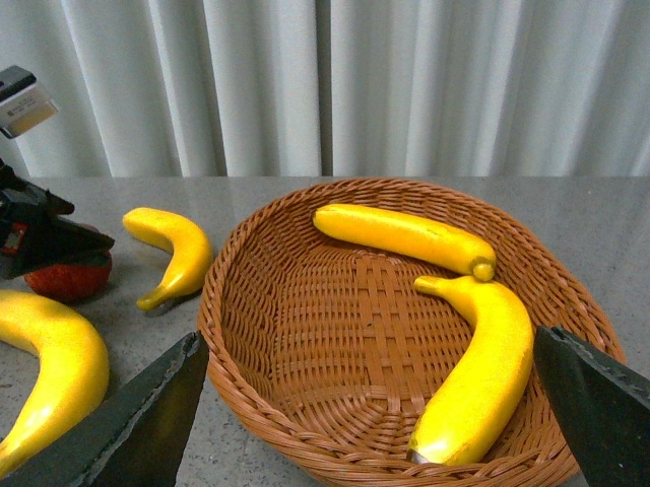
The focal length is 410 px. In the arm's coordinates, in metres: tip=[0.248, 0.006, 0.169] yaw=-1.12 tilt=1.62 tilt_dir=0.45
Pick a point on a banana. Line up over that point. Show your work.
Banana: pixel (39, 325)
Where the gripper would land: below the image
Offset right in the image ≈ -0.221 m
Offset up in the image ≈ 0.154 m
Image right, in the arm's axes = (cos(yaw), sin(yaw)) = (cos(-1.12), sin(-1.12)) = (0.436, -0.900)
Image up, in the arm's axes = (-sin(yaw), cos(yaw)) = (0.900, 0.436)
Move = offset right · image right + offset up · image up = -0.221 · (0.436, -0.900) + 0.154 · (0.900, 0.436) = (0.042, 0.266) m
Goal = tip + move = (0.248, 0.006) + (0.042, 0.266) = (0.290, 0.272) m
Distance to move = √(0.042² + 0.266²) = 0.269 m
Lined up before the move (within 0.02 m)? 0.269 ≥ 0.02, so no
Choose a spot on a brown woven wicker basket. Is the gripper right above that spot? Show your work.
Brown woven wicker basket: pixel (330, 354)
Where the gripper would land: below the image
Offset right in the image ≈ -0.009 m
Offset up in the image ≈ 0.147 m
Image right, in the arm's axes = (cos(yaw), sin(yaw)) = (cos(-1.12), sin(-1.12)) = (0.436, -0.900)
Image up, in the arm's axes = (-sin(yaw), cos(yaw)) = (0.900, 0.436)
Move = offset right · image right + offset up · image up = -0.009 · (0.436, -0.900) + 0.147 · (0.900, 0.436) = (0.128, 0.072) m
Goal = tip + move = (0.248, 0.006) + (0.128, 0.072) = (0.376, 0.078) m
Distance to move = √(0.128² + 0.072²) = 0.147 m
Lined up (within 0.02 m)? 0.147 ≥ 0.02, so no
